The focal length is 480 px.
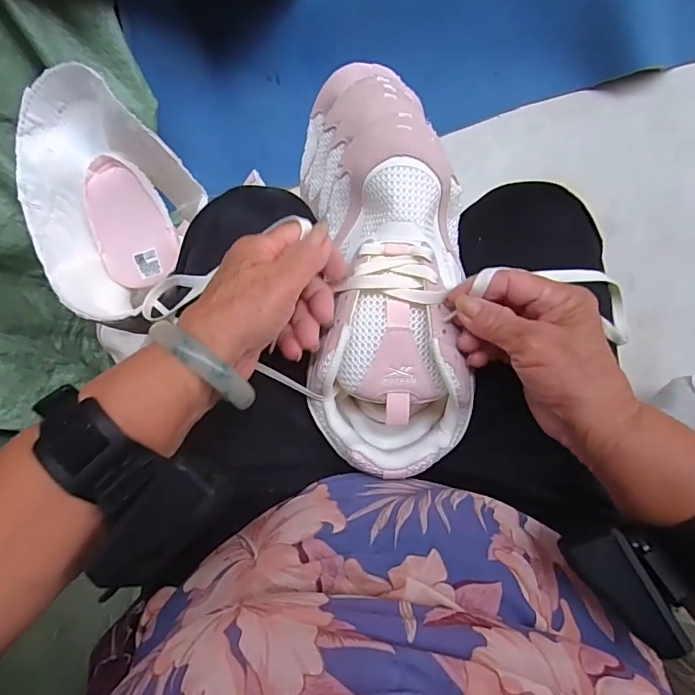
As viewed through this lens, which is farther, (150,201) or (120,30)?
(120,30)

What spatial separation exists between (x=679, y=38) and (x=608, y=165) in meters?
0.194

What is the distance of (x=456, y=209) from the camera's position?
1.163ft

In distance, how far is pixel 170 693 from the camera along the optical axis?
0.586ft

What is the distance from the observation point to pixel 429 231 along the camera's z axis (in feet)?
1.072

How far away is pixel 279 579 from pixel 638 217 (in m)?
0.753

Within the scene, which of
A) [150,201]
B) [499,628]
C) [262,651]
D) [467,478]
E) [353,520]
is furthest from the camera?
[150,201]

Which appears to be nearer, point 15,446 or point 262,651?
point 262,651

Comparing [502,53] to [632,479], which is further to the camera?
[502,53]

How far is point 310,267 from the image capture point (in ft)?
0.886

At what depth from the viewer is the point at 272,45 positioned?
0.763 meters

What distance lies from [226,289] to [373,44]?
71.3 centimetres

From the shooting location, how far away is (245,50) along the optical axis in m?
0.756

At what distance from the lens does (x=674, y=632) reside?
9.42 inches

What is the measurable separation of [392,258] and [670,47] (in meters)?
0.710

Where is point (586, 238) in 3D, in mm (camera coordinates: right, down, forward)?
(190, -87, 379)

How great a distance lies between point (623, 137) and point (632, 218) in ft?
0.428

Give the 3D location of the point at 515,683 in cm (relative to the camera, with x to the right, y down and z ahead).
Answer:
(6.1, 12.1, 17.2)

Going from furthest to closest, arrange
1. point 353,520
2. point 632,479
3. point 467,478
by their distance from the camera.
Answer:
1. point 467,478
2. point 353,520
3. point 632,479

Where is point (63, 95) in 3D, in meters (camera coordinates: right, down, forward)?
(-0.253, -0.225, 0.426)

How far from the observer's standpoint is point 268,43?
75.9cm

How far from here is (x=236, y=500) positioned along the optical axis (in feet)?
1.059

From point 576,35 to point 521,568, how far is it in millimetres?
780
